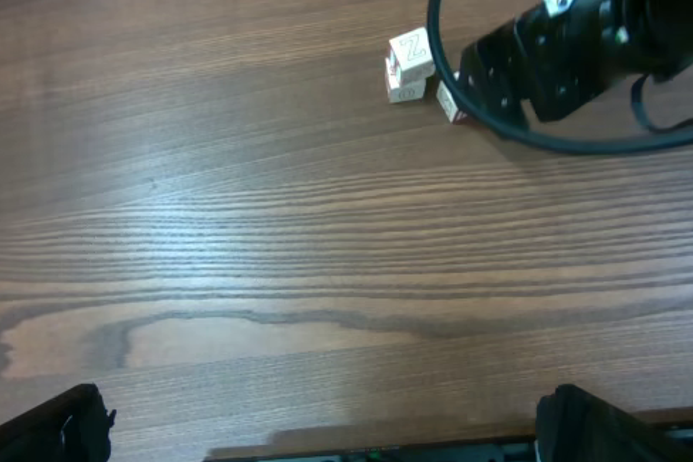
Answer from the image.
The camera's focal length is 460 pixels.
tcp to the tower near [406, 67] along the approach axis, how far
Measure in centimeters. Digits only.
31.4
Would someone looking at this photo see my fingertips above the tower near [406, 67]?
no
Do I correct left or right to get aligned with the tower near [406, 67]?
right
